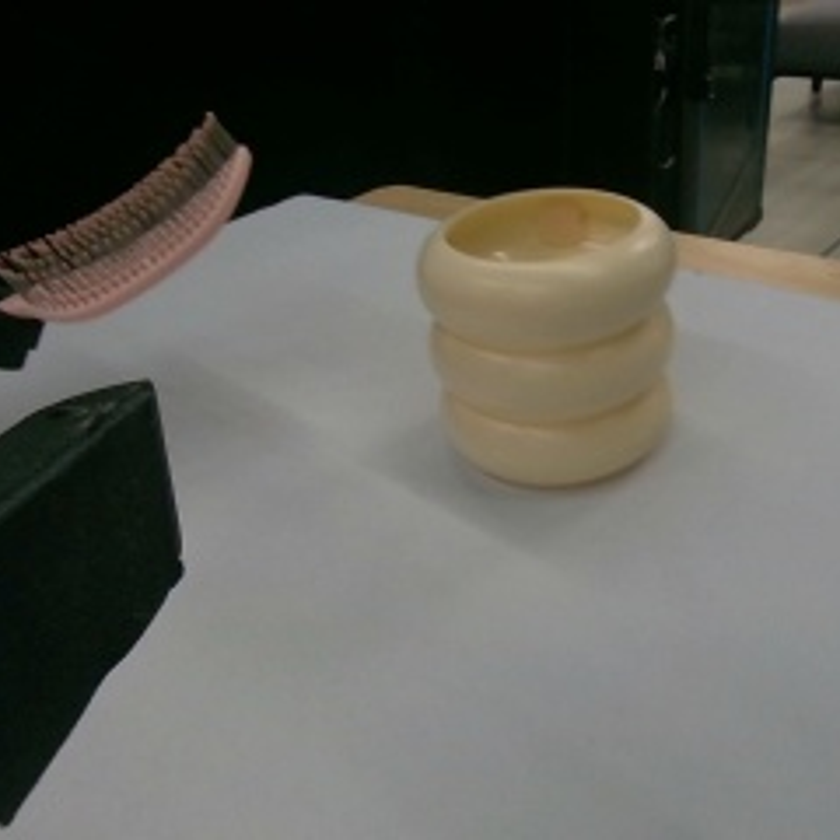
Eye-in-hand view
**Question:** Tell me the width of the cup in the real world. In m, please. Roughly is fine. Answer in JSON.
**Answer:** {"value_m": 0.09}

